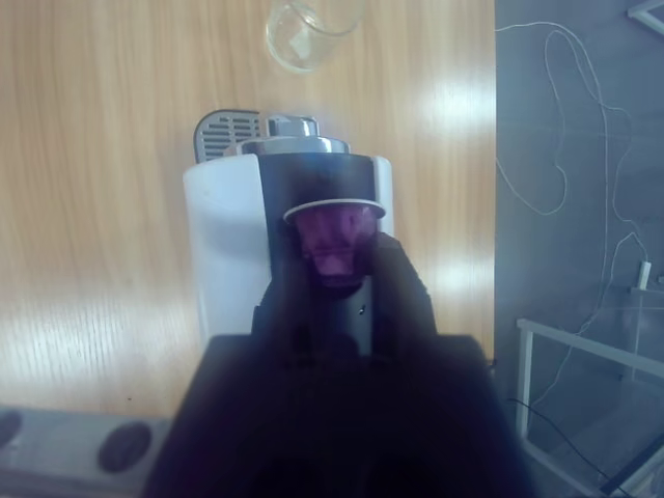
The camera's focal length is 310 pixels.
Query: I'd like to know the distance between the spot at (503,226) and the purple capsule seen at (334,244). (Unit: centimeters) Just the number.
Result: 164
Query: I'd like to know the distance between the spot at (576,113) and the spot at (435,137). (Unit: centimeters) Just the number.
Result: 184
Query: I'd like to know the distance between the spot at (126,42) and the spot at (575,33). (Unit: centimeters) Just the number.
Result: 223
Query: I'd like to know the distance between the spot at (531,227) and the spot at (111,320). (Unit: centimeters) Just the number.
Result: 182
Query: depth of the spot at (126,42)
(Unit: centimeters) Just the number.
Result: 26
Query: What's the range from the camera to the purple capsule seen at (334,244), in centimeters? Just the number.
Result: 11
